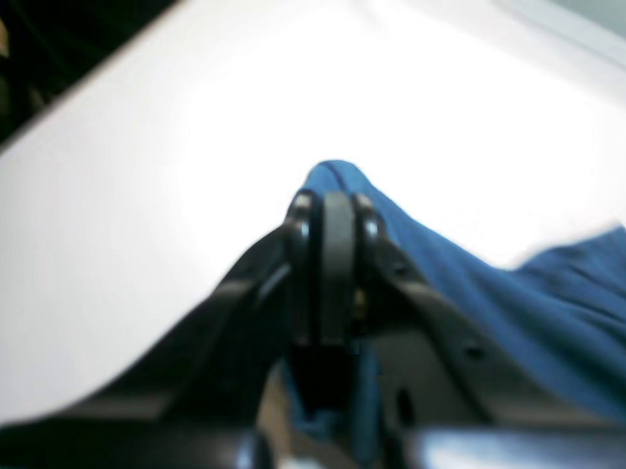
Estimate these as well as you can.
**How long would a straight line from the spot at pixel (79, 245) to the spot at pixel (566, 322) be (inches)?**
13.3in.

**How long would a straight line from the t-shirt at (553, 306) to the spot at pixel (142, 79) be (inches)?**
14.9in.

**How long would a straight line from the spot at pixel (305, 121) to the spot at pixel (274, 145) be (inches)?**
1.6in.

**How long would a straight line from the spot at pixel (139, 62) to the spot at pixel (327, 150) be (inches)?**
7.5in.

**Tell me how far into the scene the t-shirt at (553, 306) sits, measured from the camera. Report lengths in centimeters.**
24.3cm.

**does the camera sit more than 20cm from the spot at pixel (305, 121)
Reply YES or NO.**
YES.

